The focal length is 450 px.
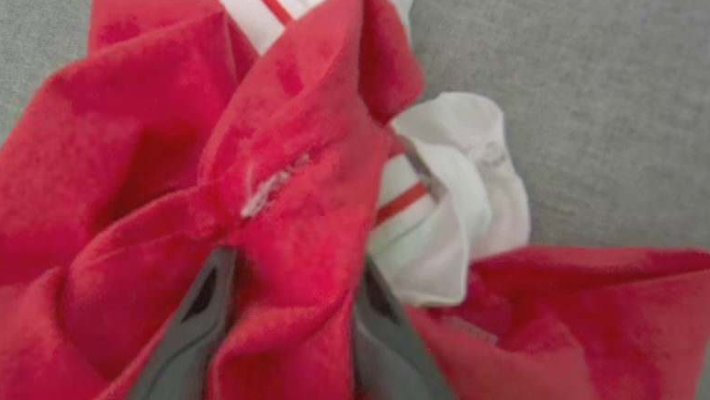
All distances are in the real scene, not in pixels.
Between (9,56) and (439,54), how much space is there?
0.201m

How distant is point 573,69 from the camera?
5.93 inches

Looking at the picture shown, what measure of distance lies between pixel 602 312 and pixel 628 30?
0.087 m

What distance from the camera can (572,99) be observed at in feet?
0.487

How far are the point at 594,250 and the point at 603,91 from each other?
5.1 cm

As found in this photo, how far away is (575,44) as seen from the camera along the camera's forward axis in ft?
0.500

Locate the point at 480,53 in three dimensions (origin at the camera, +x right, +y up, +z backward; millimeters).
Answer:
(40, 47, -157)

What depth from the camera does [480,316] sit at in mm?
126

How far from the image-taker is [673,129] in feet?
0.465

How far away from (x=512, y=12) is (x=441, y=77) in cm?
3.0

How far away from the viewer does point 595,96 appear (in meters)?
0.148

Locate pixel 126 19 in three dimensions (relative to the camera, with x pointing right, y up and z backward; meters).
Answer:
(-0.071, 0.057, -0.134)

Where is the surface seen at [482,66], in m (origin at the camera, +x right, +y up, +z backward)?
(0.040, 0.043, -0.156)

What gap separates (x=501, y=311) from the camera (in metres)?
0.129

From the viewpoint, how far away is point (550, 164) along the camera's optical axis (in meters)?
0.145

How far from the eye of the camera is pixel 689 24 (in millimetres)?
148
